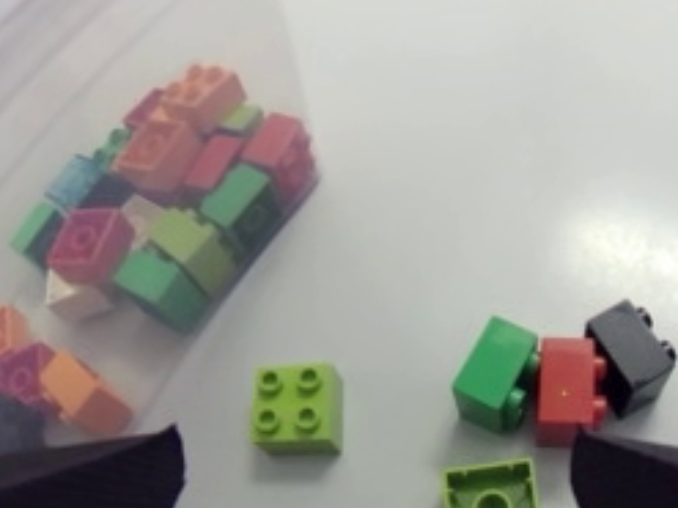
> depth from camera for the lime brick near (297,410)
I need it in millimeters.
230 mm
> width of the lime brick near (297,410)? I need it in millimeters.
35 mm
